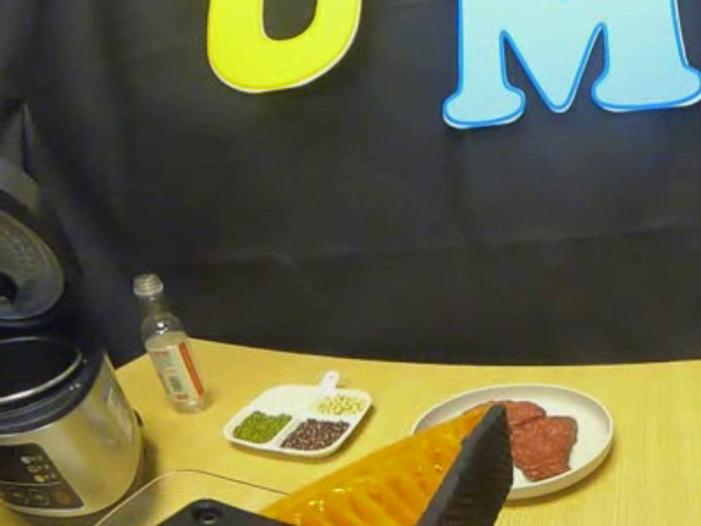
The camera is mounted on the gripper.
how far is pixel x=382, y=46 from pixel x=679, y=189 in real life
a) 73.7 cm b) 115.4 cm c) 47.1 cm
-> c)
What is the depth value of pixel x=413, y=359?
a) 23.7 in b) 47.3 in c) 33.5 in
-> c)
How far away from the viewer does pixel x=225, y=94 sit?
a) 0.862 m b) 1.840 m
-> a)
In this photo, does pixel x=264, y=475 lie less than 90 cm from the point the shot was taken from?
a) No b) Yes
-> b)
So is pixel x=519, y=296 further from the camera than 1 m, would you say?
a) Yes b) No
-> b)
